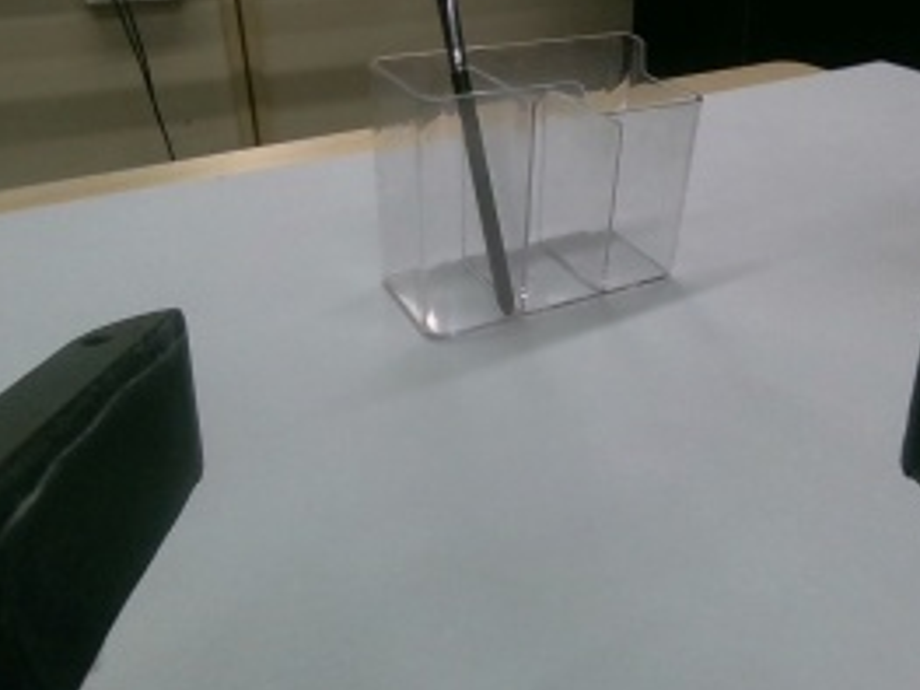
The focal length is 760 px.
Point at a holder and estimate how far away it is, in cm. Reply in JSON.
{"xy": [585, 120], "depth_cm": 28.8}
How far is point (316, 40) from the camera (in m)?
1.549
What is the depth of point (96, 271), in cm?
35.3
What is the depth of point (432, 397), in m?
0.278
